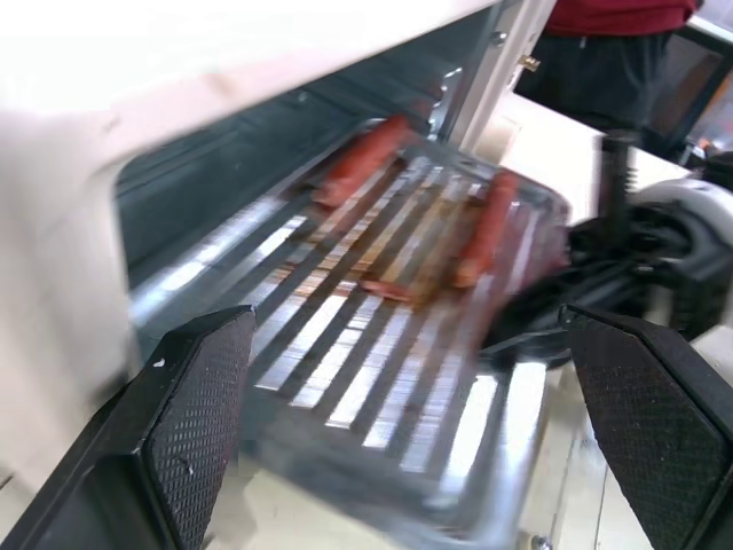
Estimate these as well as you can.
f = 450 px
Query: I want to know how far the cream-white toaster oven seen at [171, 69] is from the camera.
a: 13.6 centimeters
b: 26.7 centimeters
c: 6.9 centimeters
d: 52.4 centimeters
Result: c
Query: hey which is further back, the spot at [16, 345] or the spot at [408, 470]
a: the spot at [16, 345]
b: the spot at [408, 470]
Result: b
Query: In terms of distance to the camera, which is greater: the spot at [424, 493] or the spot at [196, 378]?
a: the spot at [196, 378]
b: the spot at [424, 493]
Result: b
